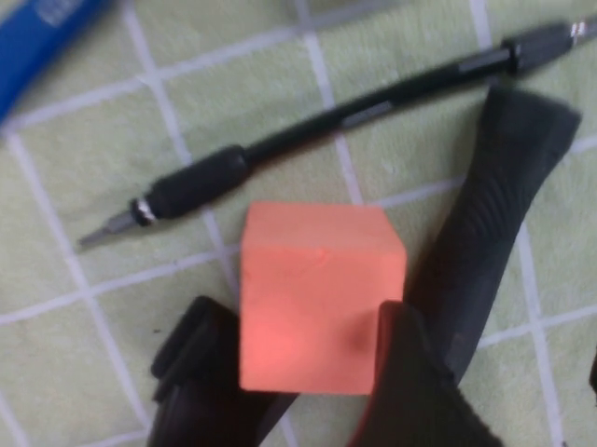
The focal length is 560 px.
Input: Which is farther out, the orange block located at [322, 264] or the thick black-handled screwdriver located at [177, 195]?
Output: the thick black-handled screwdriver
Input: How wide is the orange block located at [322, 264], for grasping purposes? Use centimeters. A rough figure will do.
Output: 3 cm
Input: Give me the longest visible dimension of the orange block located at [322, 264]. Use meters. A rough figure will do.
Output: 0.05 m
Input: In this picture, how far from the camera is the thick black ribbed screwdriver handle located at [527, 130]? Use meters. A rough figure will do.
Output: 0.13 m
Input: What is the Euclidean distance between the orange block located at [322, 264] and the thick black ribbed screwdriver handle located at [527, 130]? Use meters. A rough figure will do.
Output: 0.06 m
